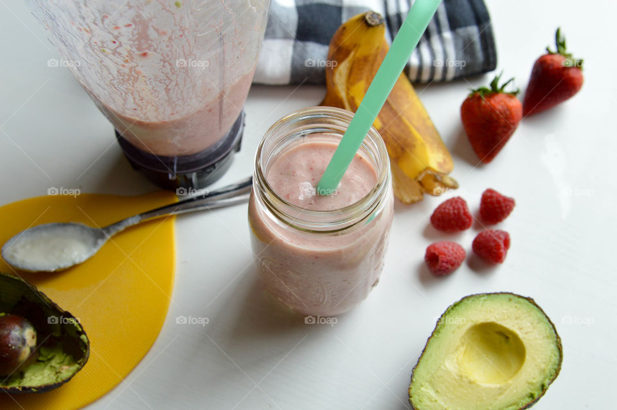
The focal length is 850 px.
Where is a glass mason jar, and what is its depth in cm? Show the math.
Position in the image: (320, 238)
Edge pixels: (314, 108), (324, 315)
Apparent size = √((324 - 314)² + (315 - 108)²) = 207 px
Physical size ≈ 11.1 cm
Distance from the camera = focal length × physical size / apparent size = 850 × 11.1 / 207 = 45.6 cm
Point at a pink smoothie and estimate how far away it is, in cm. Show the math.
Position in the image: (319, 253)
Edge pixels: (310, 141), (326, 315)
Apparent size = √((326 - 310)² + (315 - 141)²) = 175 px
Physical size ≈ 9.5 cm
Distance from the camera = focal length × physical size / apparent size = 850 × 9.5 / 175 = 46.1 cm
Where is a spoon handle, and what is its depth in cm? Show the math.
Position in the image: (191, 205)
Edge pixels: (104, 229), (252, 186)
Apparent size = √((252 - 104)² + (229 - 186)²) = 154 px
Physical size ≈ 9.8 cm
Distance from the camera = focal length × physical size / apparent size = 850 × 9.8 / 154 = 54.1 cm
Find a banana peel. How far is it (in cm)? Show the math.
Position in the image: (396, 113)
Edge pixels: (341, 26), (438, 194)
Apparent size = √((438 - 341)² + (194 - 26)²) = 194 px
Physical size ≈ 12.6 cm
Distance from the camera = focal length × physical size / apparent size = 850 × 12.6 / 194 = 55.2 cm
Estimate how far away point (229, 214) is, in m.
0.543
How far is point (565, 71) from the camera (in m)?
0.567
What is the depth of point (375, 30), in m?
0.535
